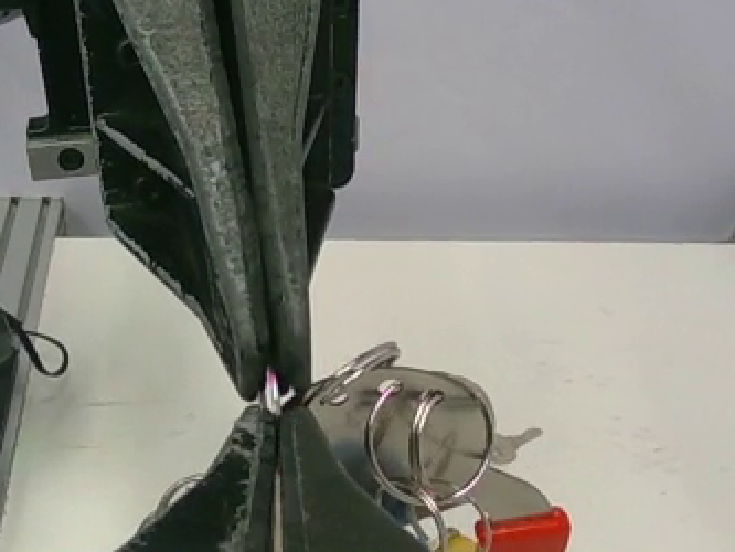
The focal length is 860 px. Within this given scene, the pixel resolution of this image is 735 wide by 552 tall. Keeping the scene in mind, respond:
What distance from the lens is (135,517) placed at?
0.546 meters

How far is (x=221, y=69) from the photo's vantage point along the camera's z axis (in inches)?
5.83

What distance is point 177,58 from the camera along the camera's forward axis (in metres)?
0.145

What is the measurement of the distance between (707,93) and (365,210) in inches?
13.45

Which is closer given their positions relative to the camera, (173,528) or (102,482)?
(173,528)

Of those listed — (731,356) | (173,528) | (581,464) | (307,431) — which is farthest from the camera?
(731,356)

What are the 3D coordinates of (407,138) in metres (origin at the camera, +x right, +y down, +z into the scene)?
(0.036, -0.130, 0.831)

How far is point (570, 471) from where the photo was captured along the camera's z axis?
0.634 meters

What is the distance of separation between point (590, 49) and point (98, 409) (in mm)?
534

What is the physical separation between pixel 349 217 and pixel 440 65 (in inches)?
6.98

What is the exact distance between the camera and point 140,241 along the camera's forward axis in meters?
0.182

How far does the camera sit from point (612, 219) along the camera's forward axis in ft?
3.063

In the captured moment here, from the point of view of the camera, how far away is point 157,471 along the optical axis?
578 millimetres

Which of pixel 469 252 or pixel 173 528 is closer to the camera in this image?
pixel 173 528

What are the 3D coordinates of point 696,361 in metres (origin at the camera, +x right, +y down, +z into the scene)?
(0.277, 0.073, 0.750)

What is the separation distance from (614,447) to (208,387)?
31.0cm

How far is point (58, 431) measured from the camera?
59.3cm

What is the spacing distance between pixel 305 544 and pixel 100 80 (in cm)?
12.3

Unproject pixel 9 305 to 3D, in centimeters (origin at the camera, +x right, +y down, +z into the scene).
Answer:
(-29.5, 2.4, 68.4)

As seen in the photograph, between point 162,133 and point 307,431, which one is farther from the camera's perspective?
point 162,133

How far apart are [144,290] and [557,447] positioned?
0.360m

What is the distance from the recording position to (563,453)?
25.45 inches

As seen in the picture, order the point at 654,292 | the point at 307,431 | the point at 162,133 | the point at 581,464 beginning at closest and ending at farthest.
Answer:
the point at 307,431
the point at 162,133
the point at 581,464
the point at 654,292
